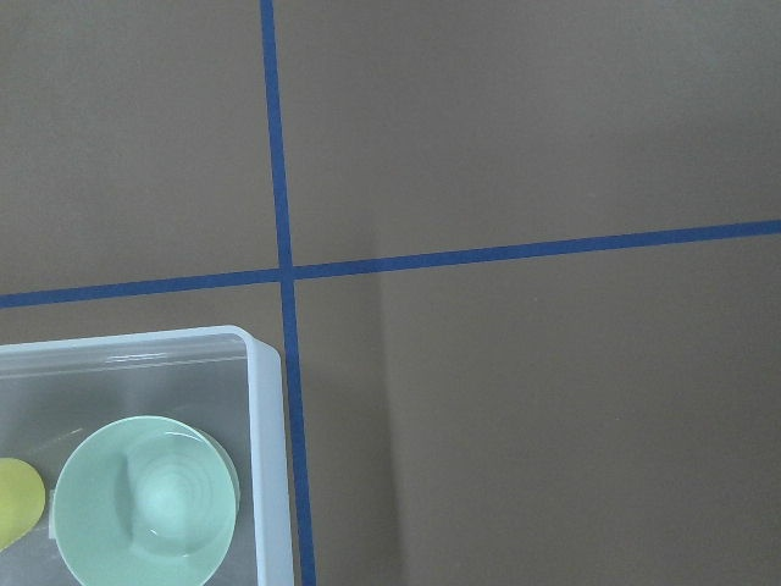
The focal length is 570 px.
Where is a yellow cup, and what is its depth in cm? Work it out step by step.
Location: (22, 495)
Edge pixels: (22, 462), (22, 536)
Size in the image = 536 - 462 = 74 px
Real size ≈ 5.1 cm
Depth = focal length · real size / size in the image = 570 · 5.1 / 74 = 39.3 cm
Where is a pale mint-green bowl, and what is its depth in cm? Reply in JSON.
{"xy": [144, 507], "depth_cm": 40.9}
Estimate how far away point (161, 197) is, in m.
0.433
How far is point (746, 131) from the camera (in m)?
0.419
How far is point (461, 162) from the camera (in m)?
0.426
